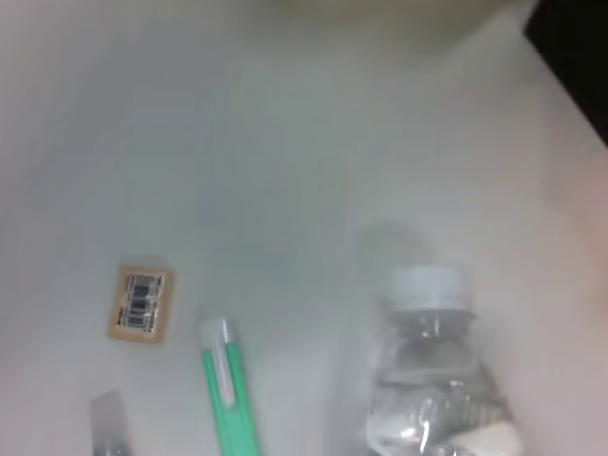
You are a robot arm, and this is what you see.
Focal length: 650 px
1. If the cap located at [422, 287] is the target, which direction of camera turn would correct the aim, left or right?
Right.
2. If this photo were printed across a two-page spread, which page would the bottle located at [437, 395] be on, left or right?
Right.
